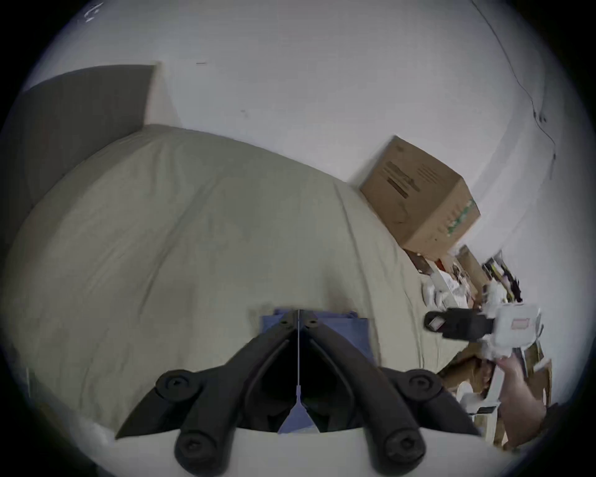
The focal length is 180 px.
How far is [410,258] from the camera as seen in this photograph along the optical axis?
31.52 inches

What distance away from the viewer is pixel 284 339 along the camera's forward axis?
3.06 inches

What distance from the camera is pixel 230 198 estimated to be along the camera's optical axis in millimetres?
466

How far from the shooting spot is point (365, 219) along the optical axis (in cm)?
83.7

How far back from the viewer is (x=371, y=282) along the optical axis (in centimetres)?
48.7

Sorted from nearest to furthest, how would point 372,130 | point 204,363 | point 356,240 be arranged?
point 204,363 < point 356,240 < point 372,130

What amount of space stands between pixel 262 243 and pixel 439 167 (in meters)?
0.94

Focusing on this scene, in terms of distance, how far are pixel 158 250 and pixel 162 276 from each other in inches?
2.33

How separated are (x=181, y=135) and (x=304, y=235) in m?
0.79

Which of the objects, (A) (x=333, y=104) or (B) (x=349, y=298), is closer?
(B) (x=349, y=298)

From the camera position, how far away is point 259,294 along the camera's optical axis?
1.011 ft

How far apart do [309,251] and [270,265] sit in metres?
0.13

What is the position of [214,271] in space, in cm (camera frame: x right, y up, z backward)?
(-15.3, -5.9, -29.6)

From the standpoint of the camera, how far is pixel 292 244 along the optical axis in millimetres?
450

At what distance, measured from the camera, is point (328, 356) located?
0.06m

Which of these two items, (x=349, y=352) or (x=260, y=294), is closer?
(x=349, y=352)

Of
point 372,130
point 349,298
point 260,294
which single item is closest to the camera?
point 260,294

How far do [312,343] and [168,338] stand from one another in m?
0.24

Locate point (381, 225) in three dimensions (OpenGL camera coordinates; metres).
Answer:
(0.460, 0.074, -0.905)

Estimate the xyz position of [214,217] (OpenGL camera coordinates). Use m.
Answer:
(-0.199, 0.051, -0.386)

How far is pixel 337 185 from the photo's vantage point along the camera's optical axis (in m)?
1.02

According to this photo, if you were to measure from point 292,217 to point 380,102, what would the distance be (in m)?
0.98

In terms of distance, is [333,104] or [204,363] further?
[333,104]
